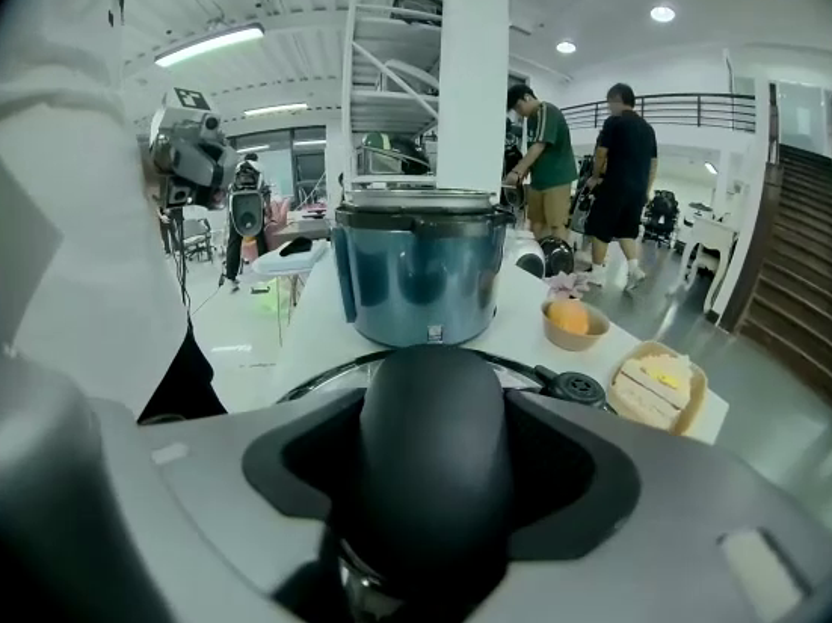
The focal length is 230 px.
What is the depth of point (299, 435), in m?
0.060
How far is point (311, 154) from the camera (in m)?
4.796
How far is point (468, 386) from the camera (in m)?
0.098
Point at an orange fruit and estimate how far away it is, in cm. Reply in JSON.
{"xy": [570, 316], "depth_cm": 33.0}
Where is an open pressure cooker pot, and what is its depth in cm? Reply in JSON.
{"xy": [419, 267], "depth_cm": 24.5}
